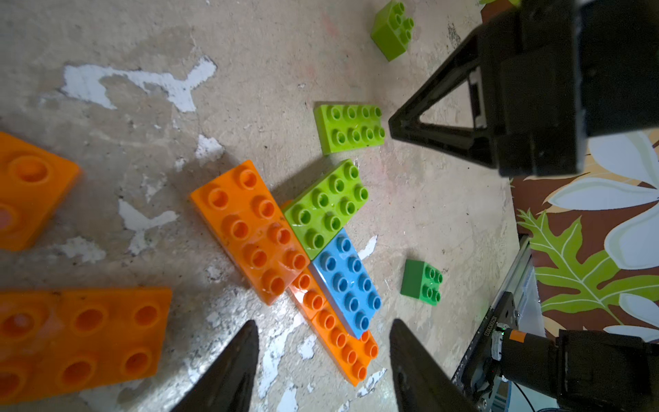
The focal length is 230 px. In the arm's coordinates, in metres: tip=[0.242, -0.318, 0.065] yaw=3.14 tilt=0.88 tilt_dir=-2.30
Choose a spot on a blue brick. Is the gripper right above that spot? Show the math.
Blue brick: at (337, 269)
Spot straight below the gripper: (268, 303)
Error right in the picture ≈ 0.037 m
Error up in the picture ≈ 0.017 m
Picture right, in the arm's axes = (cos(yaw), sin(yaw)) = (cos(3.14), sin(3.14)) = (-1.000, 0.002)
Picture up, in the arm's axes = (-sin(yaw), cos(yaw)) = (-0.002, -1.000)
Move = error right * picture right + error up * picture up = 0.037 * (-1.000, 0.002) + 0.017 * (-0.002, -1.000) = (-0.037, -0.017) m
New position = tip + move = (0.242, -0.318) + (-0.037, -0.017) = (0.205, -0.335) m
Distance to move = sqrt((-0.037)^2 + (-0.017)^2) = 0.041 m
Lined up (within 0.02 m)? 0.041 >= 0.02, so no
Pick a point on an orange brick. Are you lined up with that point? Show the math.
Orange brick: at (81, 339)
Spot straight below the gripper: (268, 303)
Error right in the picture ≈ -0.077 m
Error up in the picture ≈ 0.003 m
Picture right, in the arm's axes = (cos(yaw), sin(yaw)) = (cos(3.14), sin(3.14)) = (-1.000, 0.002)
Picture up, in the arm's axes = (-sin(yaw), cos(yaw)) = (-0.002, -1.000)
Move = error right * picture right + error up * picture up = -0.077 * (-1.000, 0.002) + 0.003 * (-0.002, -1.000) = (0.077, -0.003) m
New position = tip + move = (0.242, -0.318) + (0.077, -0.003) = (0.319, -0.321) m
Distance to move = sqrt(0.077^2 + (-0.003)^2) = 0.077 m
Lined up (within 0.02 m)? 0.077 >= 0.02, so no
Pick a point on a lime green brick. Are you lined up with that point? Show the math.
Lime green brick: at (321, 210)
Spot straight below the gripper: (268, 303)
Error right in the picture ≈ 0.024 m
Error up in the picture ≈ 0.052 m
Picture right, in the arm's axes = (cos(yaw), sin(yaw)) = (cos(3.14), sin(3.14)) = (-1.000, 0.002)
Picture up, in the arm's axes = (-sin(yaw), cos(yaw)) = (-0.002, -1.000)
Move = error right * picture right + error up * picture up = 0.024 * (-1.000, 0.002) + 0.052 * (-0.002, -1.000) = (-0.024, -0.052) m
New position = tip + move = (0.242, -0.318) + (-0.024, -0.052) = (0.218, -0.370) m
Distance to move = sqrt((-0.024)^2 + (-0.052)^2) = 0.057 m
Lined up (within 0.02 m)? 0.057 >= 0.02, so no
